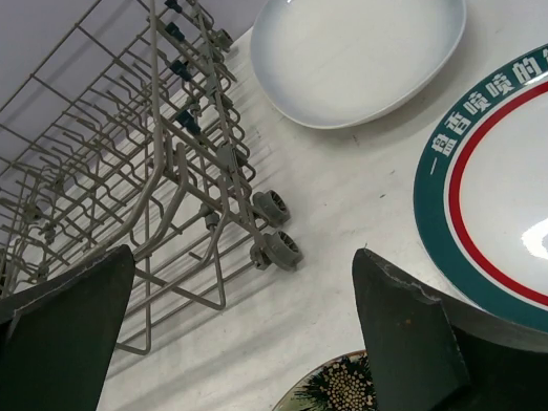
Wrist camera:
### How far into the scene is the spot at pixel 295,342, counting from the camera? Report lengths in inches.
12.1 in

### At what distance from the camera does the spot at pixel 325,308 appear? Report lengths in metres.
0.305 m

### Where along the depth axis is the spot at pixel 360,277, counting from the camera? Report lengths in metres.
0.142 m

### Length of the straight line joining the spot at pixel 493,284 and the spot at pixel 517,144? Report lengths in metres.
0.100 m

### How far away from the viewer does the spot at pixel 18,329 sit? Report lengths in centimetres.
7.6 cm

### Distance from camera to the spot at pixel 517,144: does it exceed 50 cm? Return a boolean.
False

